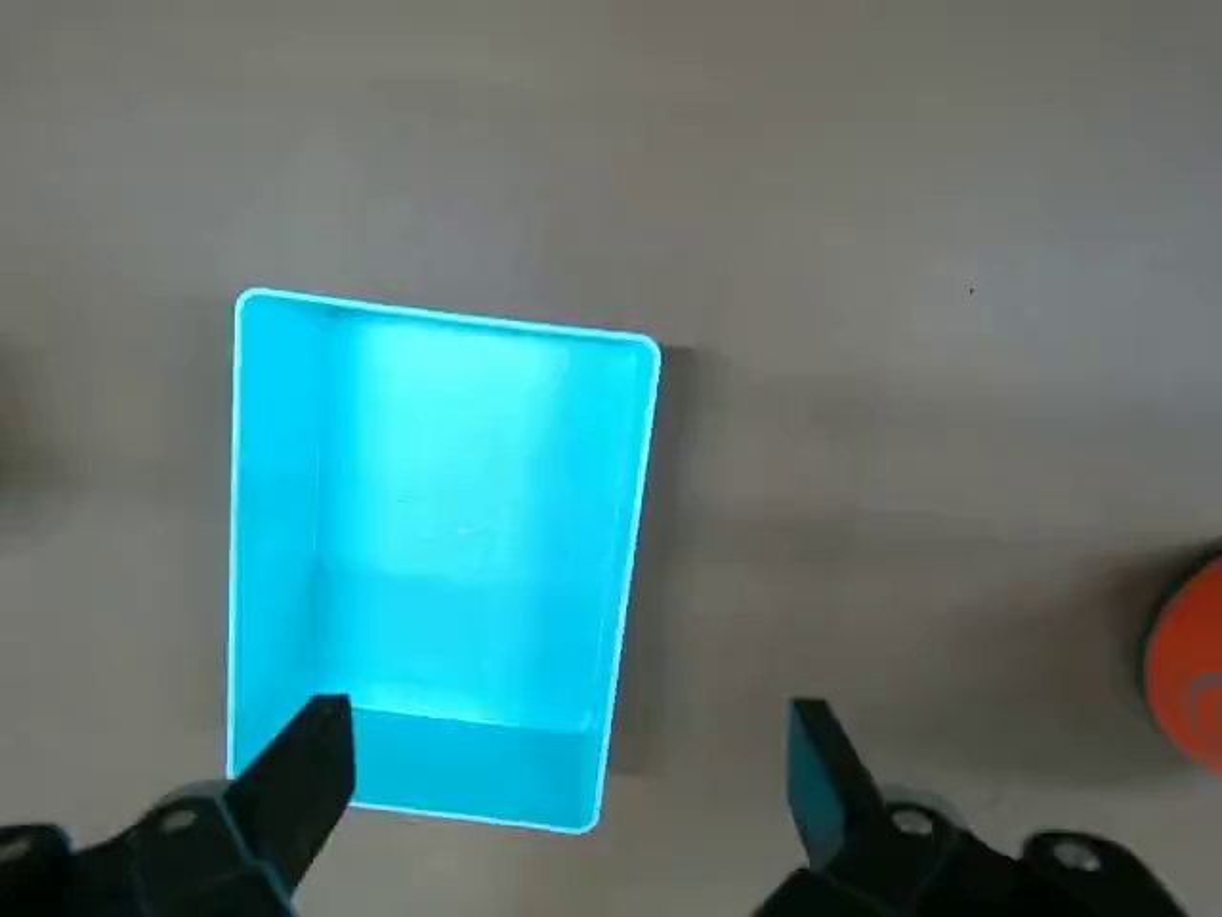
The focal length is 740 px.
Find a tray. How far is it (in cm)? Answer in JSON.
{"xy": [442, 516], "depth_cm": 53.9}
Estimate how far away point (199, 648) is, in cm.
56.3
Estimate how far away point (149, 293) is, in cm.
51.0
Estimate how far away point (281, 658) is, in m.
0.51
